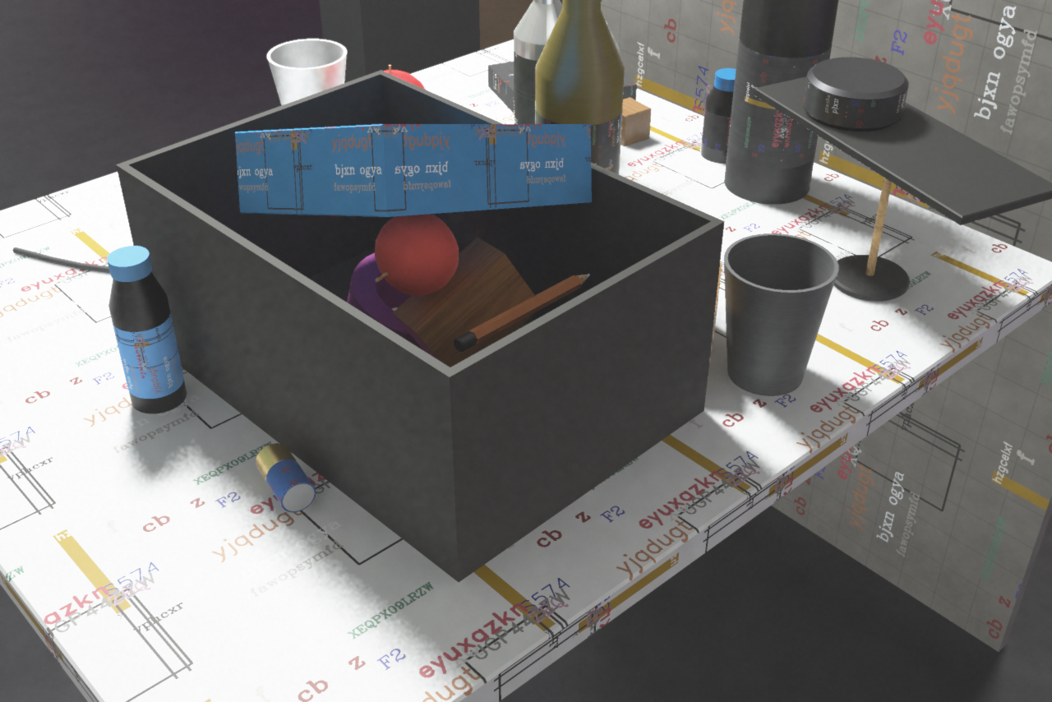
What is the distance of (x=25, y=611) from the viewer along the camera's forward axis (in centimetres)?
81.0

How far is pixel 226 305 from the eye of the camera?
890 mm

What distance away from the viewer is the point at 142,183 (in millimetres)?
907

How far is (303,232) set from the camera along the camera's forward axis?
1.083 meters

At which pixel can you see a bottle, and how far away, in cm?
(145, 333), 91.1 cm

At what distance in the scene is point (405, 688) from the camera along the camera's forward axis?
738 millimetres

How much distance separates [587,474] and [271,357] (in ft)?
0.789

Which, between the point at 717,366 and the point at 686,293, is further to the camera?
the point at 717,366

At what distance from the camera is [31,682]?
1504mm

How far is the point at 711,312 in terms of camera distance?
0.900 metres

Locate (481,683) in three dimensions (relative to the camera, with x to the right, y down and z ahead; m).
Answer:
(-0.027, 0.202, 0.742)

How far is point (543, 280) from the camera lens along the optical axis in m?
1.025

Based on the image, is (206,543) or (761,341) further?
(761,341)

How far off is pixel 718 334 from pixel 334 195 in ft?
1.258

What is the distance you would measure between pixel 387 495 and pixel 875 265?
52.1cm

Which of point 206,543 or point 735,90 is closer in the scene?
point 206,543

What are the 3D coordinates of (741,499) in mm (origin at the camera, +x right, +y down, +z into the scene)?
(155, 106, 875)

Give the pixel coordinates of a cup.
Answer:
[771, 316]

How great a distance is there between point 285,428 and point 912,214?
669mm
